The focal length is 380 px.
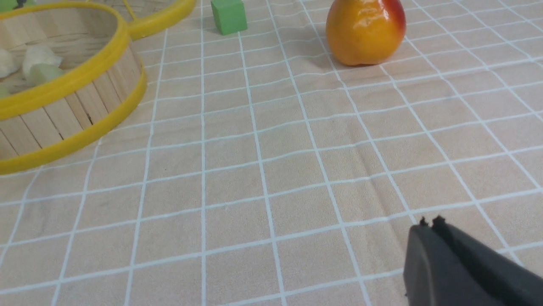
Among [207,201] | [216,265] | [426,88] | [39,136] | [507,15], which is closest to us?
[216,265]

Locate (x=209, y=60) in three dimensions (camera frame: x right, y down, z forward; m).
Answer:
(-0.084, -0.120, 0.462)

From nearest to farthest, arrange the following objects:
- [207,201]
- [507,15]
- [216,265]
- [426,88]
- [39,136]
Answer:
[216,265]
[207,201]
[39,136]
[426,88]
[507,15]

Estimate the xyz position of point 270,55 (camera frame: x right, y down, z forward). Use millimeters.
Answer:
(-10, -125, 457)

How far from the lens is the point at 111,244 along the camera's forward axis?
10.92 inches

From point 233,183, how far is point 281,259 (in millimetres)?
82

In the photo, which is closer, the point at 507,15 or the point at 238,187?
the point at 238,187

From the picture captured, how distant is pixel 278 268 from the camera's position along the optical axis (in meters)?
0.250

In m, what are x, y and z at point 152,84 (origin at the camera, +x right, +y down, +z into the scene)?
(-0.143, -0.085, 0.432)

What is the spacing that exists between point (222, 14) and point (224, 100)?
147mm

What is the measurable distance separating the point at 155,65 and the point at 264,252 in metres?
0.302

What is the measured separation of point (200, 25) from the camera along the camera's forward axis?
0.532 m

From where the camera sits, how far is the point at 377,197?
284 millimetres

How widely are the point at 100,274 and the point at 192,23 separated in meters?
0.386

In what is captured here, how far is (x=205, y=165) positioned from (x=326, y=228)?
0.397 ft

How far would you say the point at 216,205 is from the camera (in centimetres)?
29.4

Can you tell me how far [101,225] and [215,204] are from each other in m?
0.087

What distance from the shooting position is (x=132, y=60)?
1.301 feet

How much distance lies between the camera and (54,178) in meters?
0.334

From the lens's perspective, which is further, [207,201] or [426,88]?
[426,88]

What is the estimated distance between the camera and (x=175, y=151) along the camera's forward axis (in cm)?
34.6

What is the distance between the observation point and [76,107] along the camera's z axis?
1.125 ft

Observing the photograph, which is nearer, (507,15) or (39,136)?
(39,136)
